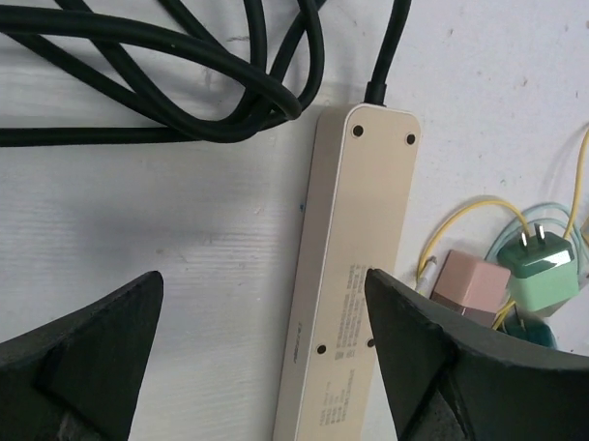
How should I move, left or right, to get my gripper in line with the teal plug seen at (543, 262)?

right

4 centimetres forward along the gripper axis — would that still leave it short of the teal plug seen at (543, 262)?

yes

